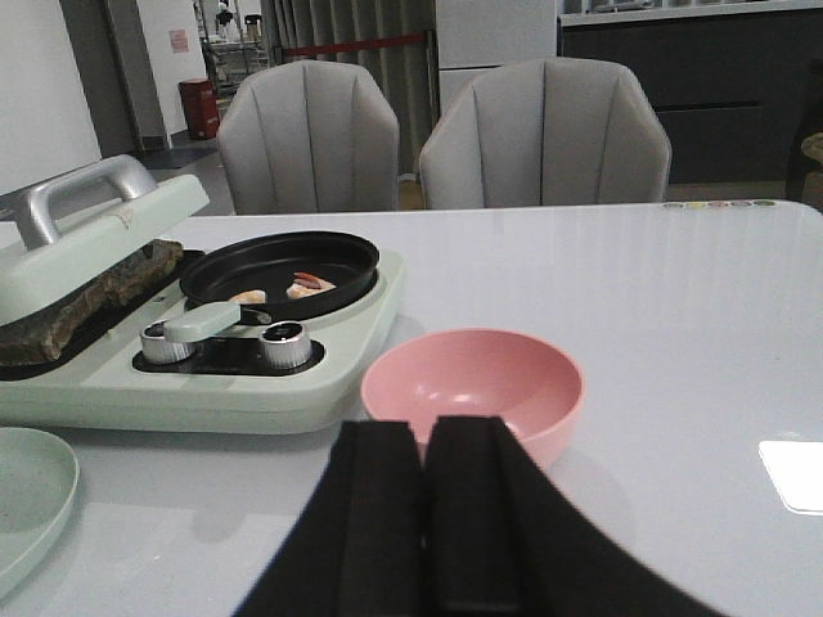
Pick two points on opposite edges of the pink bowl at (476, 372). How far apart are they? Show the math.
Physical size ≈ 13.0 cm
Opposite edges: (363, 381), (580, 404)
Size in pixels = √((580 − 363)² + (404 − 381)²) = 218 px
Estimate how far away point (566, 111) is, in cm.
126.9
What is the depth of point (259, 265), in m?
0.591
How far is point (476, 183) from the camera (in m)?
1.304
